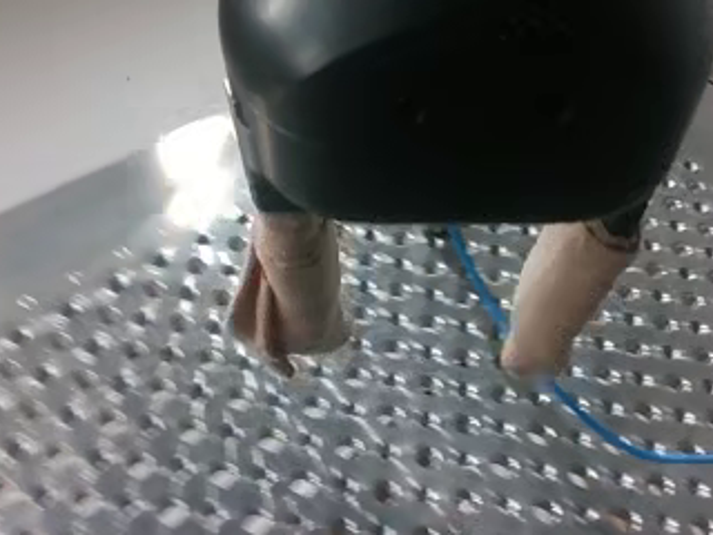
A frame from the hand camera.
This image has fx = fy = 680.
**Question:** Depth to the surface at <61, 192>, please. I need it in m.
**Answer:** Maybe 0.307 metres.

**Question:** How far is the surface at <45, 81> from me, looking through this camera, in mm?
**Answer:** Roughly 350 millimetres from the viewpoint.

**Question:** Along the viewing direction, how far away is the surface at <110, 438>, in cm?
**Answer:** It's 24.2 centimetres away.

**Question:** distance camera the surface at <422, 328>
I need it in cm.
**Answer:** Roughly 27.5 centimetres from the viewpoint.

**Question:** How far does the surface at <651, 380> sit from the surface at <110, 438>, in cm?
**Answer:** It comes to 20.7 centimetres.

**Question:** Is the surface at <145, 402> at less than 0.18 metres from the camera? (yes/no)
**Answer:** no

